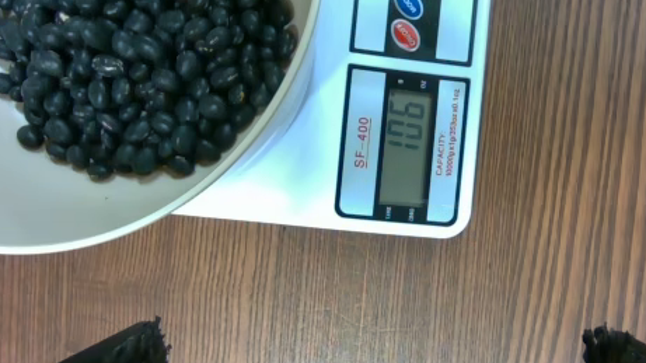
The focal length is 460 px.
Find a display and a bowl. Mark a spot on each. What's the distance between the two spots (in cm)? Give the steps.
Display: at (404, 168), depth ≈ 20.4 cm
Bowl: at (24, 206), depth ≈ 15.1 cm
Gap in the image plane ≈ 13.0 cm
Depth gap = 20.4 - 15.1 = 5.3 cm
Straight-line distance = √(gap in the image plane² + depth gap²) = √(13.0² + 5.3²) = 14.0 cm
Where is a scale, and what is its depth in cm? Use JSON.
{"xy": [366, 168], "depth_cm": 20.3}
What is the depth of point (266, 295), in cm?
22.3
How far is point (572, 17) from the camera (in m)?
0.218
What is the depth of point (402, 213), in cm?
20.5
